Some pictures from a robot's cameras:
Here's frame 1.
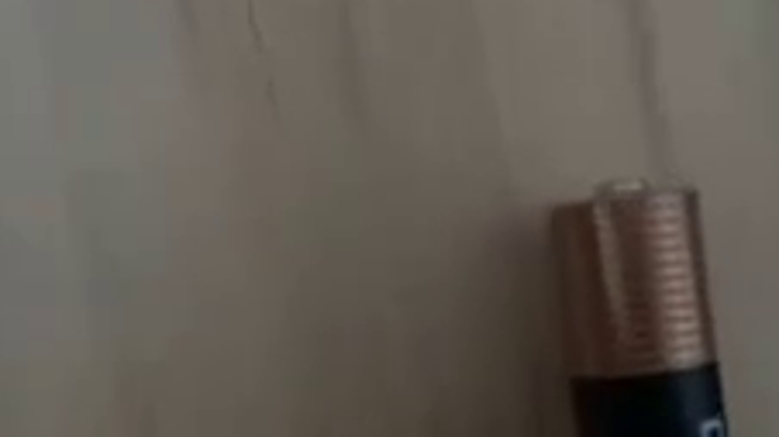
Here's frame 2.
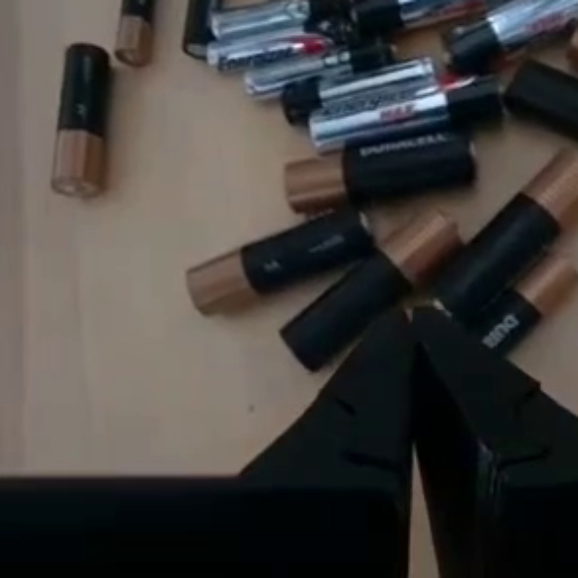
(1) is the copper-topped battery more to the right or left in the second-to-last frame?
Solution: Right.
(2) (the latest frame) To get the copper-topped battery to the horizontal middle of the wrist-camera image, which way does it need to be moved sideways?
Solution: Right.
